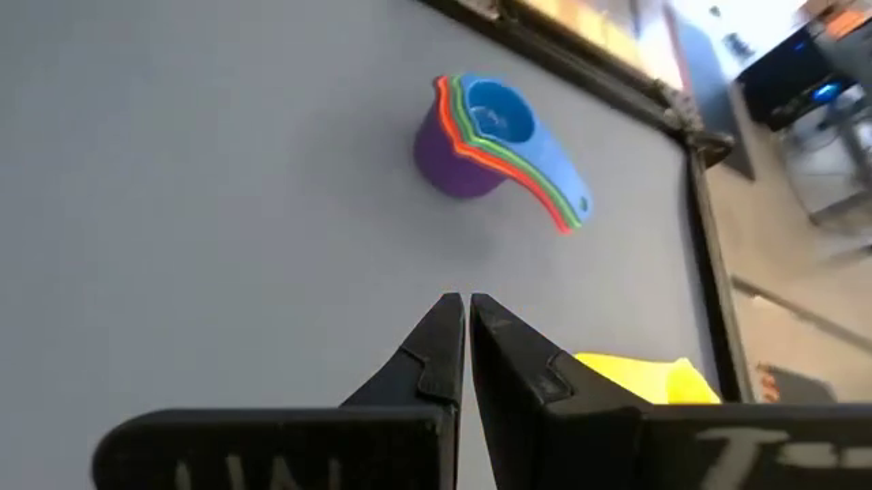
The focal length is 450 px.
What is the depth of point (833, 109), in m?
2.854
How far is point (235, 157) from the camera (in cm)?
28.8
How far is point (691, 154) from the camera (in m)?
0.532
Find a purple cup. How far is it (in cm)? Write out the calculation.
Position in the image: (453, 172)
Edge pixels: (422, 124), (479, 195)
Size in pixels = sqrt((479 - 422)^2 + (195 - 124)^2) = 91 px
Physical size: about 7.0 cm
Distance from the camera = focal length * physical size / size in pixels = 450 * 7.0 / 91 = 34.6 cm
